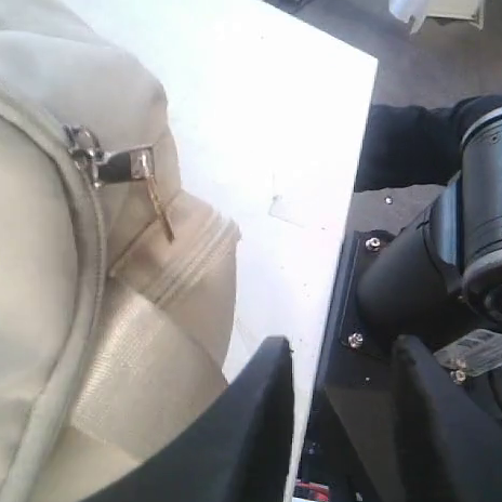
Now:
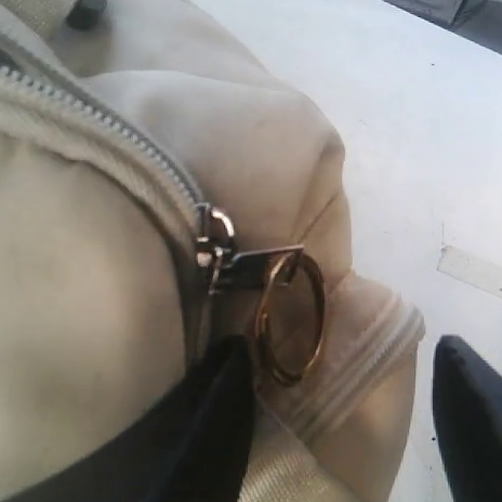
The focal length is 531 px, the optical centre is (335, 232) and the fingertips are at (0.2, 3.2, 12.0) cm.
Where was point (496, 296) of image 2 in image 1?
[318, 234]
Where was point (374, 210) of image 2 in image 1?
[211, 165]
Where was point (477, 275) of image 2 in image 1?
[303, 218]
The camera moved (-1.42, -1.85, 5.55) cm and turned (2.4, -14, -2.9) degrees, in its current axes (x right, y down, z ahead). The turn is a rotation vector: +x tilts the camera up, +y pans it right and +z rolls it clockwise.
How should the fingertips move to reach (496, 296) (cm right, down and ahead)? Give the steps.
Same point in image 1: (318, 234)
Lens distortion: small
With the camera's turn undone = (318, 234) rotated by (-2.4, 14, 2.9) degrees = (449, 259)
Shift in x = 449 - 496 = -47 px
Pixels from centre = 449 - 335 = 114 px
Depth = (focal length × move right - pixels from centre × move ahead) / shift = (531 × (-1.42) - 114 × 5.55) / (-47) = (-754.02 - 632.7) / (-47) = -1386.72 / (-47) = 29.5 cm
Right of the camera = (x - centre x) × depth / focal length = (496 - 335) × 29.5 / 531 = 8.9 cm
Down from the camera = (y - centre y) × depth / focal length = (296 - 232) × 29.5 / 531 = 3.6 cm
From the fingertips = (right, down, depth) - fingertips = (8.9, 3.6, 29.5) - (0.2, 3.2, 12.0) = (8.7, 0.4, 17.5) cm
Between the fingers? no
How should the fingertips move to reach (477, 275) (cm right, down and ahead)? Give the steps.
Same point in image 1: (303, 218)
Lens distortion: small
With the camera's turn undone = (303, 218) rotated by (-2.4, 14, 2.9) degrees = (434, 242)
Shift in x = 434 - 477 = -43 px
Pixels from centre = 434 - 335 = 99 px
Depth = (focal length × move right - pixels from centre × move ahead) / shift = (531 × (-1.42) - 99 × 5.55) / (-43) = (-754.02 - 549.45) / (-43) = -1303.47 / (-43) = 30.3 cm
Right of the camera = (x - centre x) × depth / focal length = (477 - 335) × 30.3 / 531 = 8.1 cm
Down from the camera = (y - centre y) × depth / focal length = (275 - 232) × 30.3 / 531 = 2.5 cm
From the fingertips = (right, down, depth) - fingertips = (8.1, 2.5, 30.3) - (0.2, 3.2, 12.0) = (7.9, -0.7, 18.3) cm
Between the fingers? no
